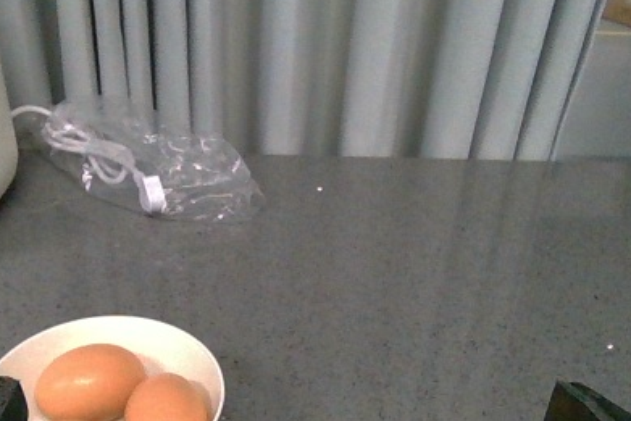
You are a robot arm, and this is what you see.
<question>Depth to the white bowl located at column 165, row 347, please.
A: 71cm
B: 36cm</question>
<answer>B</answer>
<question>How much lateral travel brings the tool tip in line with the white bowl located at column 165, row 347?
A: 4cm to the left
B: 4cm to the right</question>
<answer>A</answer>
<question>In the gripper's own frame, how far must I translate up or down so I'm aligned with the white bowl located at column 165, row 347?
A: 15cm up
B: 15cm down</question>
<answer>B</answer>
